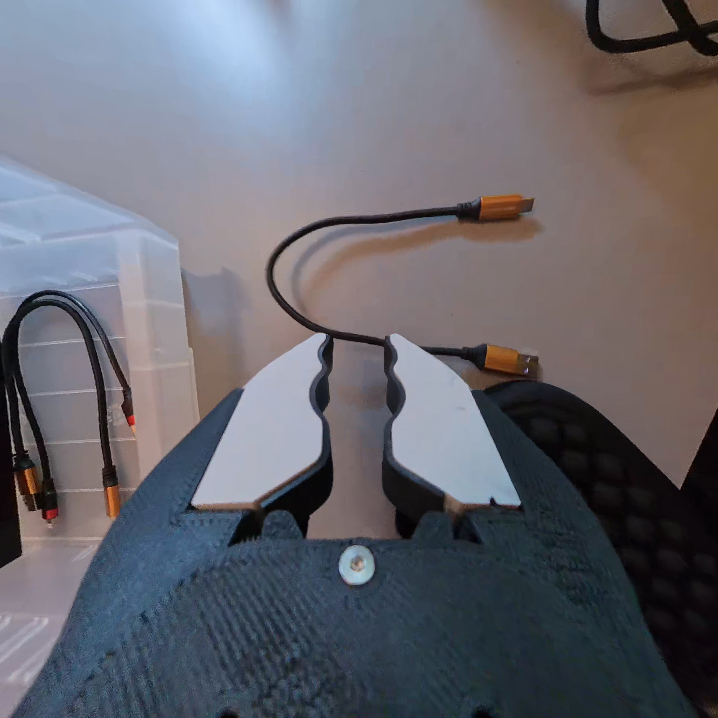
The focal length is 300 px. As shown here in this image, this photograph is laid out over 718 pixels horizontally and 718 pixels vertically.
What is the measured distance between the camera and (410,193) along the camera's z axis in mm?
175

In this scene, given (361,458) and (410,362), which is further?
(361,458)

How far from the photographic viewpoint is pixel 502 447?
0.076m

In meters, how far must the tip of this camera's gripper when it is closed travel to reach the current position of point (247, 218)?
0.113

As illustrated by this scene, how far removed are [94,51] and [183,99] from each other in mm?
70

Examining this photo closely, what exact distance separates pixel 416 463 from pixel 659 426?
0.177 metres

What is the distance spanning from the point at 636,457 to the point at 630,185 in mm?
142

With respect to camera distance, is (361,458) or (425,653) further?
(361,458)

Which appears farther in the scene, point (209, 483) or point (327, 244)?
point (327, 244)

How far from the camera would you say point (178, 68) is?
0.615ft

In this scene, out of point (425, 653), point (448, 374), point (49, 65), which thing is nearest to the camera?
point (425, 653)

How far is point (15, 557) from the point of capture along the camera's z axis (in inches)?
8.15

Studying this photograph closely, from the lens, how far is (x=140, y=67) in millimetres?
190

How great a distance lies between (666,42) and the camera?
146 mm

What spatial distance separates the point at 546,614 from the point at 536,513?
0.020 metres

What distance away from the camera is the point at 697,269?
0.518 feet

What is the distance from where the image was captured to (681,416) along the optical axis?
0.163 meters

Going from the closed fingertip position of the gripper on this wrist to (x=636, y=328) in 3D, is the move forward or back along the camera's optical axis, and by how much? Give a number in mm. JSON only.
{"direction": "forward", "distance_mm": 19}

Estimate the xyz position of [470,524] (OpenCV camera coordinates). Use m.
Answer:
(0.022, 0.033, 0.060)

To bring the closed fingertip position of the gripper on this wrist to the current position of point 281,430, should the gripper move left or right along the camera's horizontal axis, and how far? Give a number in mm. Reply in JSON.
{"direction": "left", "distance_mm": 20}

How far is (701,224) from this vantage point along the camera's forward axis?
0.157 meters

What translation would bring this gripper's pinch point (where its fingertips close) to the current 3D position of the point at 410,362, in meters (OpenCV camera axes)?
(0.019, 0.010, -0.037)

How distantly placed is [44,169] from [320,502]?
289 mm

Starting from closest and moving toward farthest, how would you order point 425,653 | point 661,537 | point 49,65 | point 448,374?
point 425,653
point 448,374
point 661,537
point 49,65

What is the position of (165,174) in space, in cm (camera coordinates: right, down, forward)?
(-12.4, -11.8, 19.2)

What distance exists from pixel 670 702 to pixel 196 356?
220mm

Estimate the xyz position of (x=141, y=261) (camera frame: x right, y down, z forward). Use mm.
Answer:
(-104, -47, 144)
